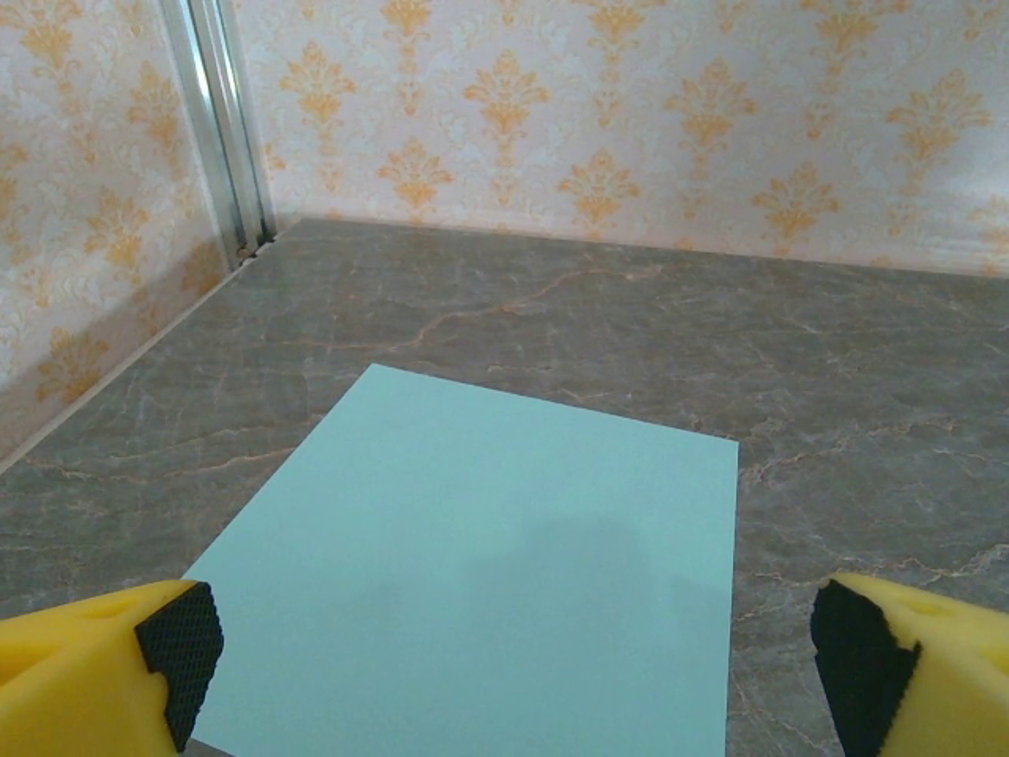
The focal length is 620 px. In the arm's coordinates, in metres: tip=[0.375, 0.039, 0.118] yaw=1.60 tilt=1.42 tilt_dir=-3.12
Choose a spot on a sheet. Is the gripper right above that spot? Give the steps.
Sheet: at (489, 568)
Spot straight below the gripper: below the image
Gap right in the image ≈ -0.002 m
Gap up in the image ≈ 0.092 m
Image right, in the arm's axes = (cos(yaw), sin(yaw)) = (cos(1.60), sin(1.60)) = (-0.029, 1.000)
Image up, in the arm's axes = (-sin(yaw), cos(yaw)) = (-1.000, -0.029)
Move = gap right * image right + gap up * image up = -0.002 * (-0.029, 1.000) + 0.092 * (-1.000, -0.029) = (-0.092, -0.005) m
Goal = tip + move = (0.375, 0.039) + (-0.092, -0.005) = (0.283, 0.034) m
Distance to move = sqrt((-0.092)^2 + (-0.005)^2) = 0.092 m
Lined up (within 0.02 m)? 0.092 >= 0.02, so no
